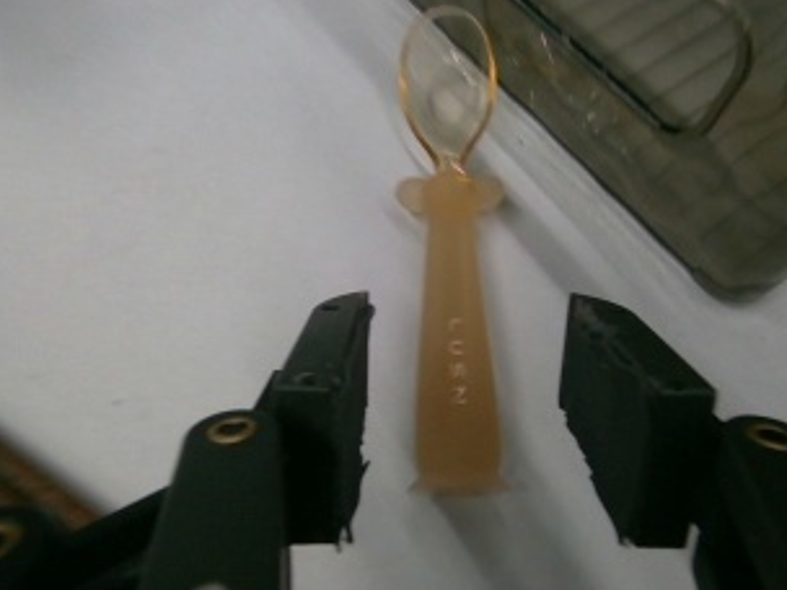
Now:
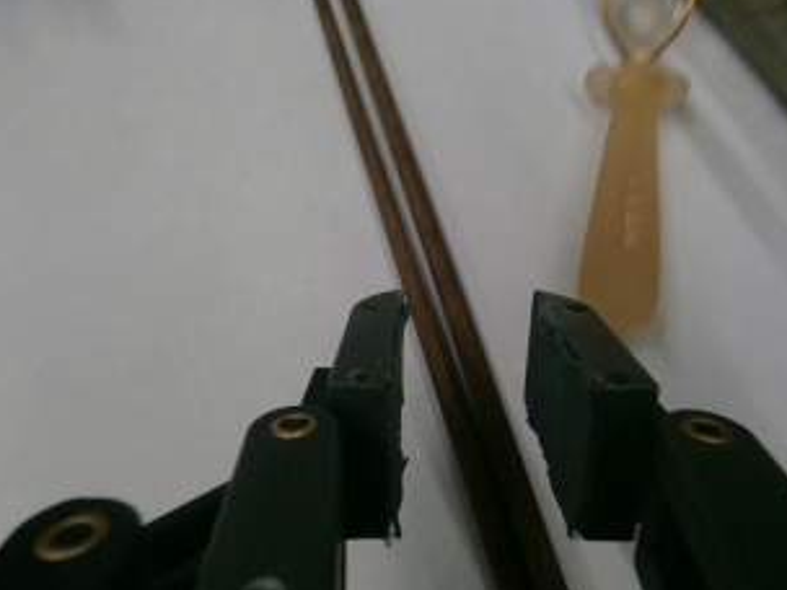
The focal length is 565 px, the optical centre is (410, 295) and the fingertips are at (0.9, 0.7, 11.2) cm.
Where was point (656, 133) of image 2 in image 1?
[475, 239]
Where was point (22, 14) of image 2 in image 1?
out of view
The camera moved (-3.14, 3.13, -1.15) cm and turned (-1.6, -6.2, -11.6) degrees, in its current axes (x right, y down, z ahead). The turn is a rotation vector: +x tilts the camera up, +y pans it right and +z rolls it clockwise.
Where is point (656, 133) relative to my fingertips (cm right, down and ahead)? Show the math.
In image 1: (475, 239)
Lens distortion: small
Without the rotation = (475, 239) rotated by (1.6, 6.2, 11.6) degrees = (550, 243)
Shift in y = 243 - 133 = 110 px
Pixels from centre = 243 - 295 = -52 px
Depth = (focal length * move down - pixels from centre * move ahead) / shift = (565 * 3.13 - (-52) * (-1.15)) / 110 = (1768.45 - 59.8) / 110 = 1708.65 / 110 = 15.5 cm
Right of the camera = (x - centre x) * depth / focal length = (656 - 410) * 15.5 / 565 = 6.7 cm
Down from the camera = (y - centre y) * depth / focal length = (133 - 295) * 15.5 / 565 = -4.4 cm
From the fingertips = (right, down, depth) - fingertips = (6.7, -4.4, 15.5) - (0.9, 0.7, 11.2) = (5.8, -5.1, 4.3) cm
Between the fingers? no
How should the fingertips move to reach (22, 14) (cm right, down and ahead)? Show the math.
In image 1: out of view, so can't triangulate
Depth: about 18.8 cm
Right of the camera: about -13.1 cm
Down from the camera: about -9.5 cm
From the fingertips = (right, down, depth) - fingertips = (-13.1, -9.5, 18.8) - (0.9, 0.7, 11.2) = (-14.0, -10.2, 7.6) cm
Between the fingers? no
